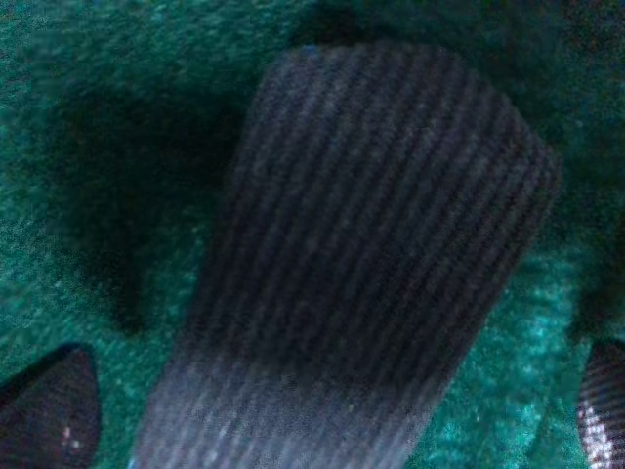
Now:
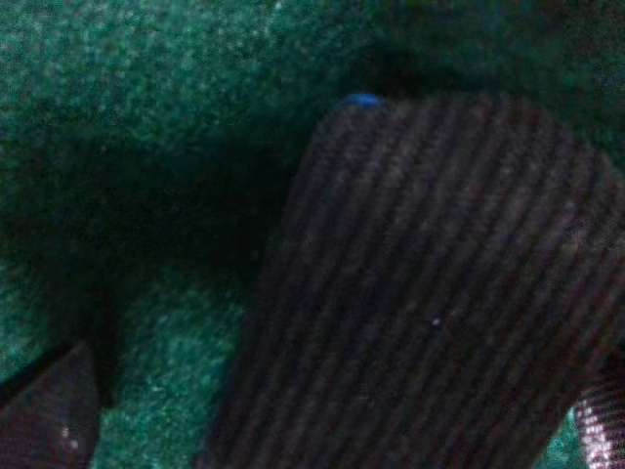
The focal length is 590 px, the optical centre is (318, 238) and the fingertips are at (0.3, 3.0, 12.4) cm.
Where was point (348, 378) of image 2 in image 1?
[292, 287]
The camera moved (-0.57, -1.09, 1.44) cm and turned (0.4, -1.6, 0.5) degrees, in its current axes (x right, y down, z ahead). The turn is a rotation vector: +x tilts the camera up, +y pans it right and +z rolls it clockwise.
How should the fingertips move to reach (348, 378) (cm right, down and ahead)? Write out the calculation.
Match in image 1: (292, 287)
Lens distortion: small
Without the rotation = (292, 287) rotated by (-0.4, 1.6, -0.5) degrees = (309, 291)
Shift in y = 291 − 378 = -87 px
Pixels from centre = 291 − 238 = 53 px
Depth = (focal length × move down − pixels from centre × move ahead) / shift = (590 × (-1.09) − 53 × 1.44) / (-87) = (-643.1 − 76.32) / (-87) = -719.42 / (-87) = 8.3 cm
Right of the camera = (x − centre x) × depth / focal length = (348 − 318) × 8.3 / 590 = 0.4 cm
Down from the camera = (y − centre y) × depth / focal length = (378 − 238) × 8.3 / 590 = 2.0 cm
Offset = (right, down, depth) − fingertips = (0.4, 2.0, 8.3) − (0.3, 3.0, 12.4) = (0.1, -1.0, -4.1) cm
Between the fingers? no
